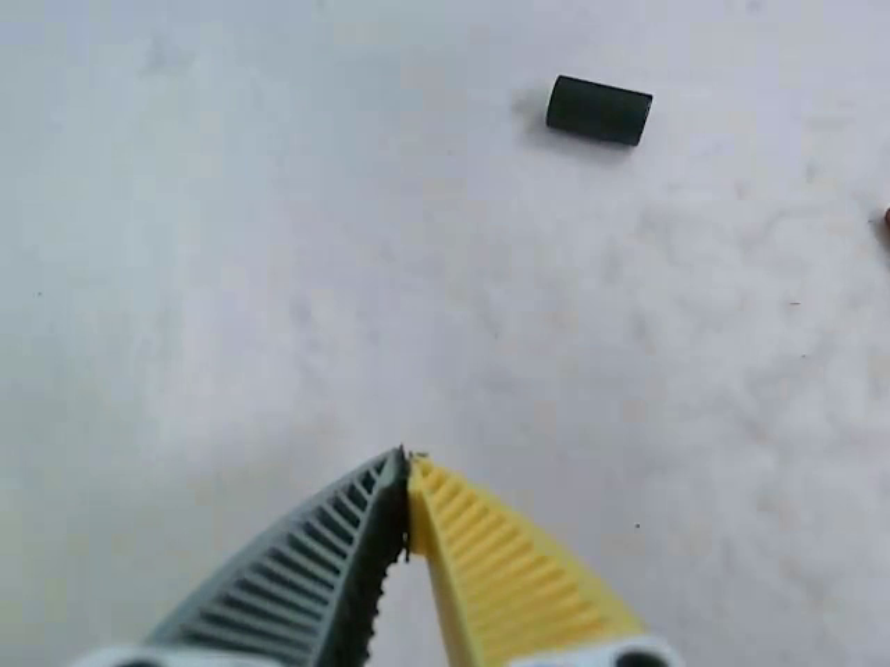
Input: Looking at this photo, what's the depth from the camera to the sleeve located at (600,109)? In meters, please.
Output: It's roughly 0.206 m from the lens.
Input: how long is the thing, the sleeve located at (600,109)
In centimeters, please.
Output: That's around 3.3 cm.
